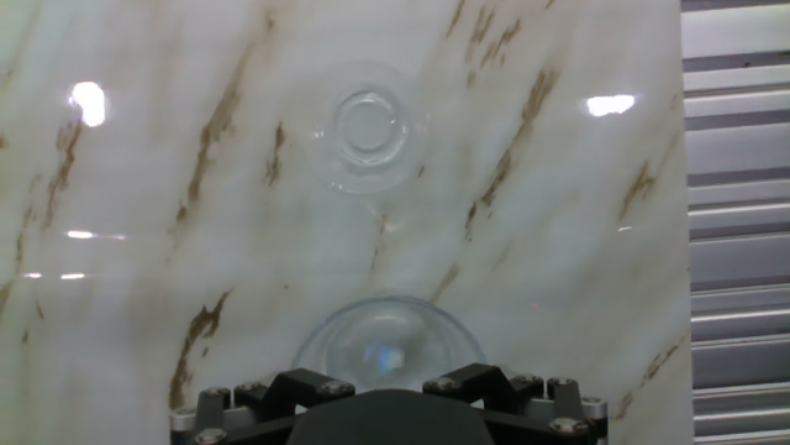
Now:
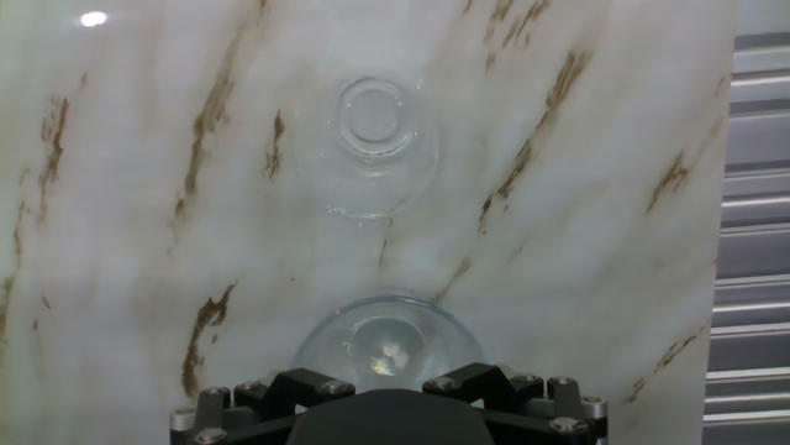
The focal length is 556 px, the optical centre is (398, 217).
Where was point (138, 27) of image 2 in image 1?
[158, 46]
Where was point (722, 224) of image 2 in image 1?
[692, 232]
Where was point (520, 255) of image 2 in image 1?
[504, 261]
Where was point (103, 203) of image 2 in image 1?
[108, 209]
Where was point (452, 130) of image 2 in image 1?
[439, 140]
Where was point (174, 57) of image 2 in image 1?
[189, 72]
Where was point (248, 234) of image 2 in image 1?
[246, 240]
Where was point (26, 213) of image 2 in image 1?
[32, 219]
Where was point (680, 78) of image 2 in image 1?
[640, 94]
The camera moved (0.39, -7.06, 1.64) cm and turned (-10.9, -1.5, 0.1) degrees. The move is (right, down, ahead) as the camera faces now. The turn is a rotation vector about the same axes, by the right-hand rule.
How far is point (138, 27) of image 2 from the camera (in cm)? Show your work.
Match in image 1: (158, 46)
Lens distortion: small
Without the rotation = (158, 46) rotated by (10.9, 1.5, -0.1) degrees = (156, -75)
Disparity in y = -75 - 27 = -102 px
Pixels from centre = -75 - 217 = -292 px
Depth = (focal length × move down - pixels from centre × move ahead) / disparity = (556 × (-7.06) - (-292) × 1.64) / (-102) = (-3925.36 - (-478.88)) / (-102) = -3446.48 / (-102) = 33.8 cm
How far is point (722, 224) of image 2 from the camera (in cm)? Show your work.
Match in image 1: (692, 232)
Lens distortion: small
Without the rotation = (692, 232) rotated by (10.9, 1.5, -0.1) degrees = (715, 124)
Disparity in y = 124 - 224 = -100 px
Pixels from centre = 124 - 217 = -93 px
Depth = (focal length × move down - pixels from centre × move ahead) / disparity = (556 × (-7.06) - (-93) × 1.64) / (-100) = (-3925.36 - (-152.52)) / (-100) = -3772.84 / (-100) = 37.7 cm
